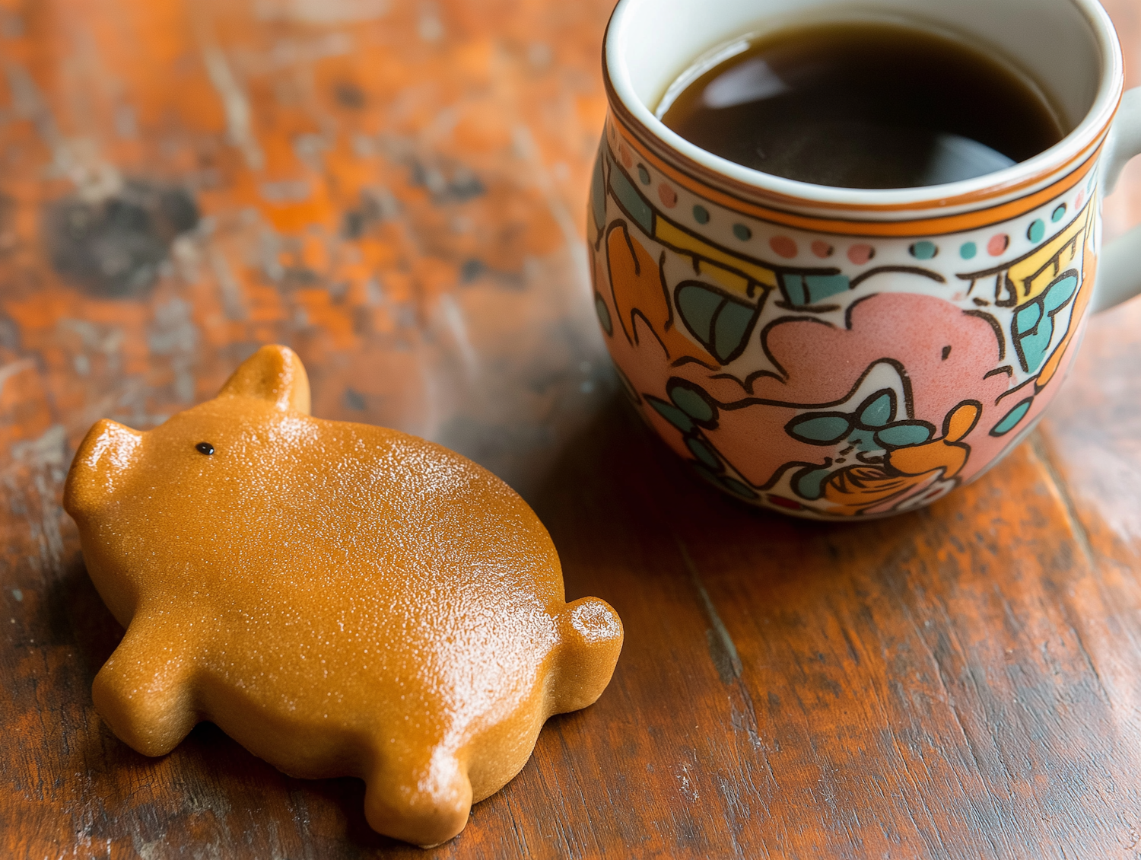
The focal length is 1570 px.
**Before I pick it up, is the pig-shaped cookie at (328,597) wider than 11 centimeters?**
no

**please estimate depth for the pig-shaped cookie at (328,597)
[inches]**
10.1

